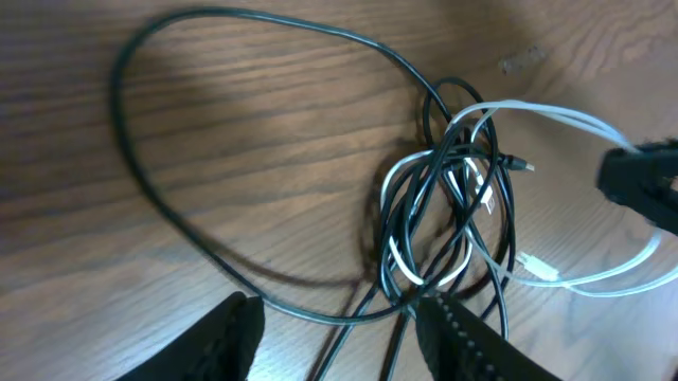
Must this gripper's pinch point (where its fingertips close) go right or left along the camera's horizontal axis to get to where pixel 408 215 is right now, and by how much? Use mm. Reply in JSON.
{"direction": "right", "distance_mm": 42}

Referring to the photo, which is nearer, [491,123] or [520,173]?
[491,123]

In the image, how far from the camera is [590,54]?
408mm

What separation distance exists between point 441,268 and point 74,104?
0.231 metres

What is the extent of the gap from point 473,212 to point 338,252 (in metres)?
0.107

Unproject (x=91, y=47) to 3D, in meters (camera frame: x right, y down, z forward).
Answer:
(-0.114, -0.066, 0.155)

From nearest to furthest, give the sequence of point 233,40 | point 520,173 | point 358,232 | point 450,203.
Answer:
1. point 233,40
2. point 358,232
3. point 450,203
4. point 520,173

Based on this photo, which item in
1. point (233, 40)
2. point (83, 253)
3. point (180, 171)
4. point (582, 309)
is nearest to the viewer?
point (83, 253)

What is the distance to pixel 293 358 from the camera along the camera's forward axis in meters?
0.187

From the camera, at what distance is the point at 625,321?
0.378 meters

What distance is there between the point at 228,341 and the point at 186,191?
0.357 feet

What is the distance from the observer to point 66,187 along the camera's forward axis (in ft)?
0.476

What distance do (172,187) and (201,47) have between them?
76mm

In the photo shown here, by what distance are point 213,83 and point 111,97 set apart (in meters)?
0.047

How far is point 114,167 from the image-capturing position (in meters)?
0.155

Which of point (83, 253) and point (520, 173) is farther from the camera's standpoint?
point (520, 173)

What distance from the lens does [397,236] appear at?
0.216m

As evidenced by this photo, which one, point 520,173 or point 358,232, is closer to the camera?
point 358,232

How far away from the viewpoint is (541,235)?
1.042ft

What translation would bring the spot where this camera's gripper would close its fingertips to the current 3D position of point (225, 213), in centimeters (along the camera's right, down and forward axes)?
(-5.9, -2.2, 8.2)

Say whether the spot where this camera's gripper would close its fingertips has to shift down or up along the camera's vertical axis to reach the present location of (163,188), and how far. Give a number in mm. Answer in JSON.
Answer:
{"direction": "up", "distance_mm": 35}

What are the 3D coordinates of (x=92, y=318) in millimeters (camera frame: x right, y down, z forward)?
(-106, 54, 145)

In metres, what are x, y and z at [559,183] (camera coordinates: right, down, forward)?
(0.219, -0.008, 0.343)

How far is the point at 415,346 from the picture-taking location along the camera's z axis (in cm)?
22.9

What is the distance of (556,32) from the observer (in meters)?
0.372

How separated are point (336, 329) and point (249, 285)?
0.198ft

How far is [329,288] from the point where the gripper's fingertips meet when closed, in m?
0.110
